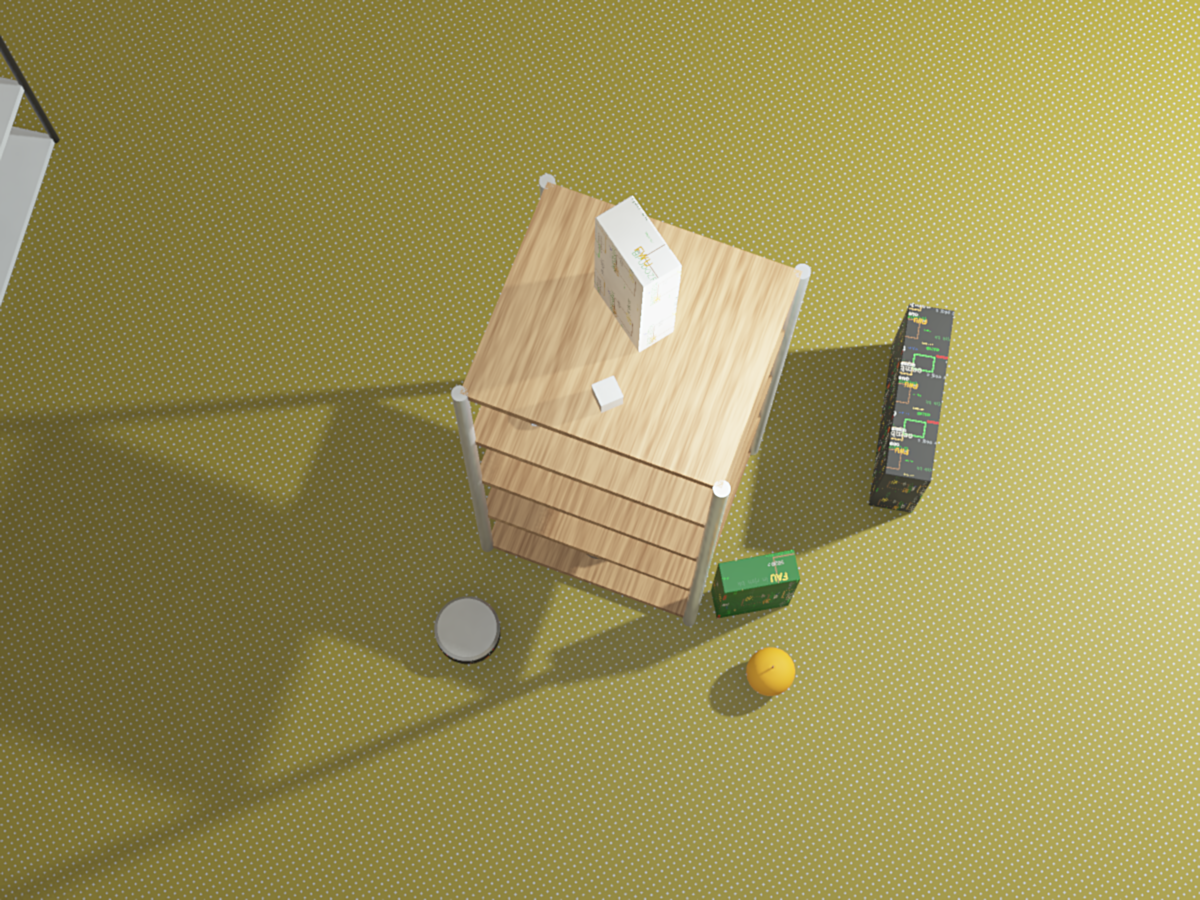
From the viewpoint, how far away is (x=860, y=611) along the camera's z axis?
2764mm

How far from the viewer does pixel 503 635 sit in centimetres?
275.1

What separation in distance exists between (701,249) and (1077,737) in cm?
94.0

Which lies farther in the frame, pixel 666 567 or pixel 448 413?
pixel 448 413

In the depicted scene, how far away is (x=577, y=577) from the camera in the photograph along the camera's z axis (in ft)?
9.067

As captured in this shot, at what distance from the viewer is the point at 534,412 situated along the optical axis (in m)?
2.137

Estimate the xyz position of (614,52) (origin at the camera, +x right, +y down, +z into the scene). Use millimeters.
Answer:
(21, -565, 2984)

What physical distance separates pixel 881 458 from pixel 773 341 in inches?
24.18

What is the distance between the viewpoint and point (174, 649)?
8.995 ft

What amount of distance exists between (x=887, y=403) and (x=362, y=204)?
775 mm

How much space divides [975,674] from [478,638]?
64.9cm

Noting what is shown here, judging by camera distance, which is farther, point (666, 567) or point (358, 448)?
point (358, 448)

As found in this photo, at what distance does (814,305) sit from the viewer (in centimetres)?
288.1

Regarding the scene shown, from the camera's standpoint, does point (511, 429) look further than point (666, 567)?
No

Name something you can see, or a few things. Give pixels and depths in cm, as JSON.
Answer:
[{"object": "can", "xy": [467, 630], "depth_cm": 271.6}]

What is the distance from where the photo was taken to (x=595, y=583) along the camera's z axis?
9.047ft

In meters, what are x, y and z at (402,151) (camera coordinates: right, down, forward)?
(-0.276, -0.418, 2.939)

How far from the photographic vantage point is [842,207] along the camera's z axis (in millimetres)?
2922
